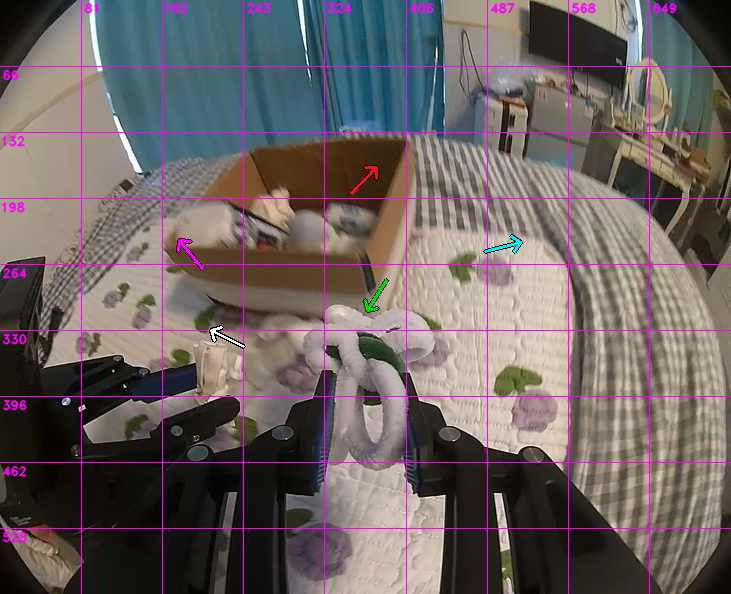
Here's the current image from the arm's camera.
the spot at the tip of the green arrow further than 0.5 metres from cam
No.
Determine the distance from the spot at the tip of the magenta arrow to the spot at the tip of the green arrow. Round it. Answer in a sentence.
distance from the spot at the tip of the magenta arrow to the spot at the tip of the green arrow is roughly 0.20 metres
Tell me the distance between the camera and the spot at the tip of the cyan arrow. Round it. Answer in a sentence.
The spot at the tip of the cyan arrow has a depth from the camera of 0.30 metres.
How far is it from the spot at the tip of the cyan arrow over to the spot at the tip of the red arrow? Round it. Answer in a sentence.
The 3D distance between the spot at the tip of the cyan arrow and the spot at the tip of the red arrow comes to 0.20 metres.
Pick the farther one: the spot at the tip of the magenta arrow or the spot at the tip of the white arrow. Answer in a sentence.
Between the spot at the tip of the magenta arrow and the spot at the tip of the white arrow, the more distant from the lens is the spot at the tip of the white arrow.
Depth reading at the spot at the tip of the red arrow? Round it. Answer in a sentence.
The photo places the spot at the tip of the red arrow at a depth of 0.30 metres.
